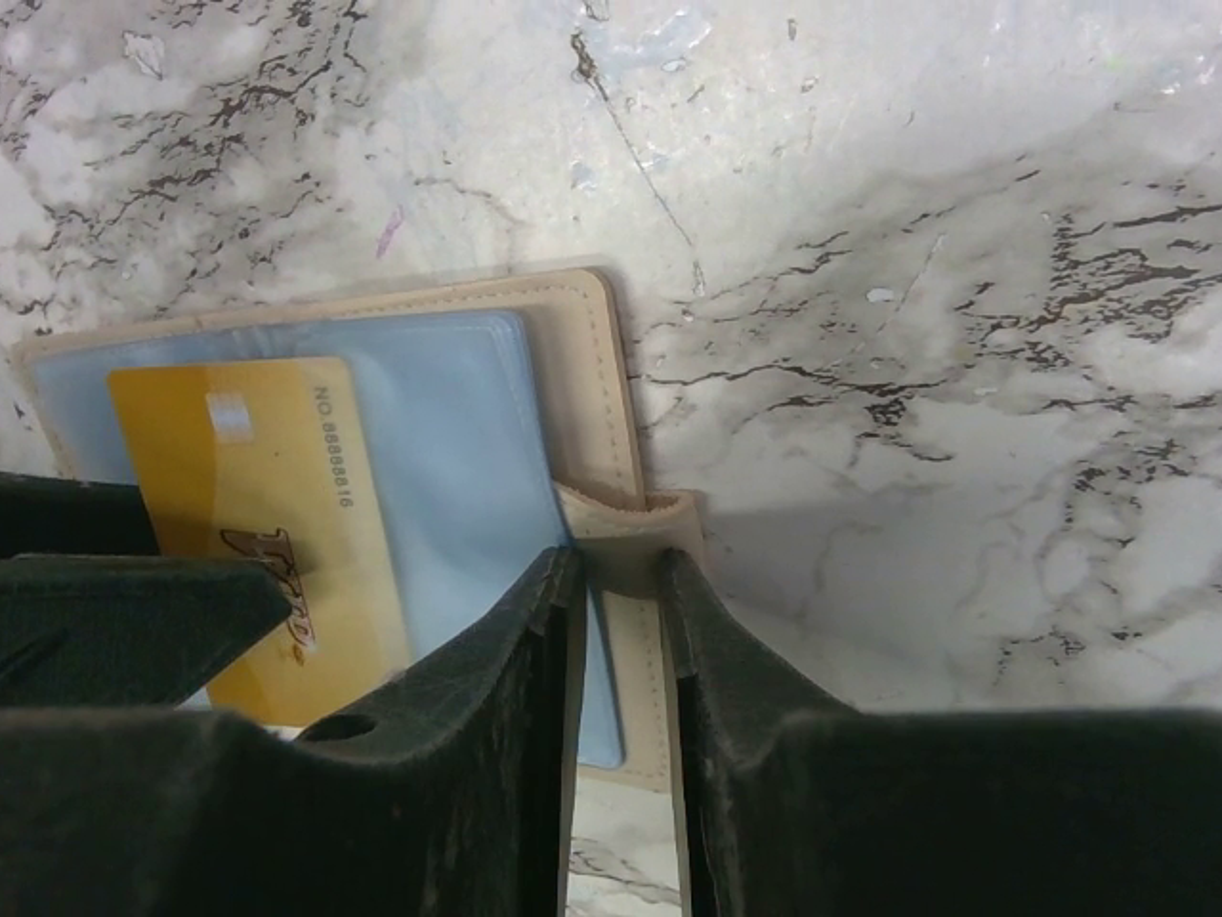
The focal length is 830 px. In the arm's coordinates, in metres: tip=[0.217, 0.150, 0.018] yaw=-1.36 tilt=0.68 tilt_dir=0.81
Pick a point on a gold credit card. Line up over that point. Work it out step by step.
Gold credit card: pixel (243, 430)
Where the gripper would land: (626, 563)
Offset right in the image: about -0.076 m
Offset up in the image: about 0.020 m
Image right, in the arm's axes = (cos(yaw), sin(yaw)) = (cos(-1.36), sin(-1.36)) = (0.209, -0.978)
Image up, in the arm's axes = (-sin(yaw), cos(yaw)) = (0.978, 0.209)
Move = offset right * image right + offset up * image up = -0.076 * (0.209, -0.978) + 0.020 * (0.978, 0.209) = (0.004, 0.079) m
Goal = tip + move = (0.217, 0.150) + (0.004, 0.079) = (0.221, 0.229) m
Length of the move = sqrt(0.004^2 + 0.079^2) = 0.079 m
Lined up before moving (within 0.02 m)? 0.079 >= 0.02, so no
